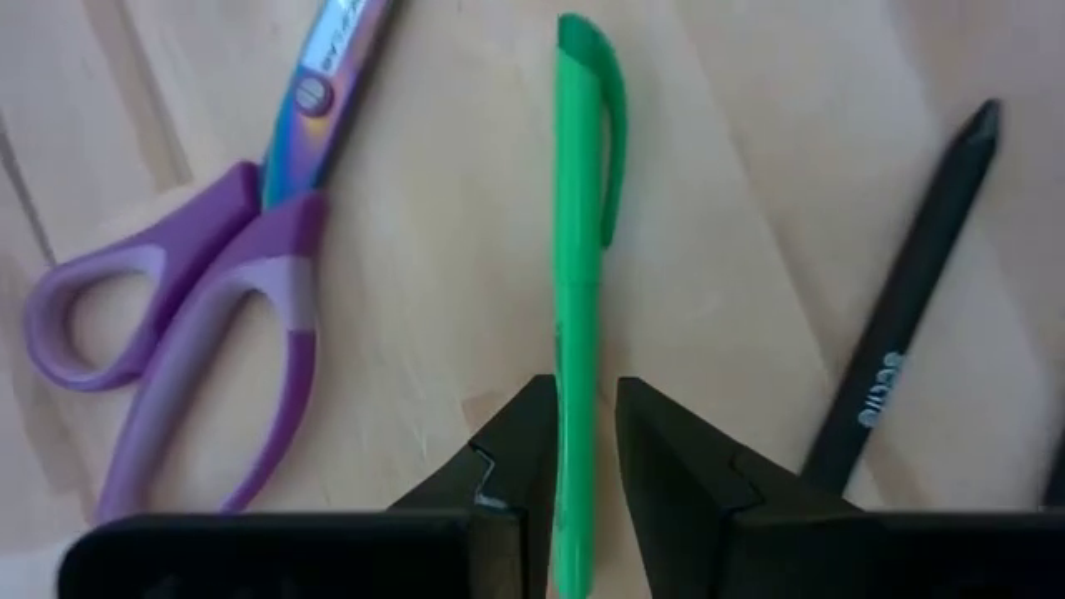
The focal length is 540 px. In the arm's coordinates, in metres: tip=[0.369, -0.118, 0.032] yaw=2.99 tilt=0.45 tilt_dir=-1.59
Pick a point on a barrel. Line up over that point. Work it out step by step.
Barrel: at (578, 356)
Where the gripper would land: (585, 393)
Gap right in the image ≈ -0.002 m
Gap up in the image ≈ 0.009 m
Image right, in the arm's axes = (cos(yaw), sin(yaw)) = (cos(2.99), sin(2.99)) = (-0.989, 0.151)
Image up, in the arm's axes = (-sin(yaw), cos(yaw)) = (-0.151, -0.989)
Move = gap right × image right + gap up × image up = -0.002 × (-0.989, 0.151) + 0.009 × (-0.151, -0.989) = (0.001, -0.009) m
Target = tip + move = (0.369, -0.118) + (0.001, -0.009) = (0.370, -0.127) m
Length of the move = √(0.001² + (-0.009)²) = 0.009 m
Lined up already (within 0.02 m)? 0.009 < 0.02, so yes
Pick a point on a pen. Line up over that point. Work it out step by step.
Pen: at (583, 200)
Where the gripper would land: (585, 393)
Gap right in the image ≈ -0.001 m
Gap up in the image ≈ 0.045 m
Image right, in the arm's axes = (cos(yaw), sin(yaw)) = (cos(2.99), sin(2.99)) = (-0.989, 0.151)
Image up, in the arm's axes = (-sin(yaw), cos(yaw)) = (-0.151, -0.989)
Move = gap right × image right + gap up × image up = -0.001 × (-0.989, 0.151) + 0.045 × (-0.151, -0.989) = (-0.006, -0.045) m
Target = tip + move = (0.369, -0.118) + (-0.006, -0.045) = (0.363, -0.163) m
Length of the move = √((-0.006)² + (-0.045)²) = 0.045 m
Lined up already (within 0.02 m)? 0.045 ≥ 0.02, so no
